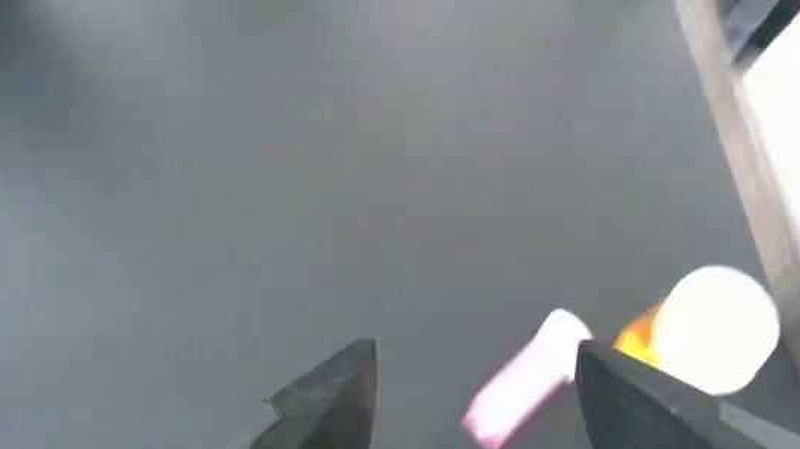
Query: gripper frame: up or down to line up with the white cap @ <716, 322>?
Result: Move the gripper down.
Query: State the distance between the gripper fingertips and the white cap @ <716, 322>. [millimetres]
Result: 142mm, roughly.
